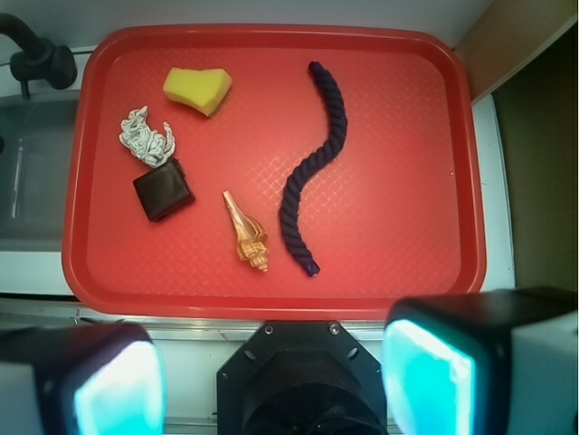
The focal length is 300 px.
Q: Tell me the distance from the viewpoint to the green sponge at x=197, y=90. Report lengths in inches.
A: about 11.1 inches
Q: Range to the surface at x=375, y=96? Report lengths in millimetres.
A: about 311 millimetres
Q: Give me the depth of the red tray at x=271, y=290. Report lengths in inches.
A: about 11.4 inches
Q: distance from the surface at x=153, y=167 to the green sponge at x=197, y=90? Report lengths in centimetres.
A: about 8.5 centimetres
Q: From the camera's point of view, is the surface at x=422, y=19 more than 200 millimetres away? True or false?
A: true
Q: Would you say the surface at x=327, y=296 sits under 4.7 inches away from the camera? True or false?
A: false
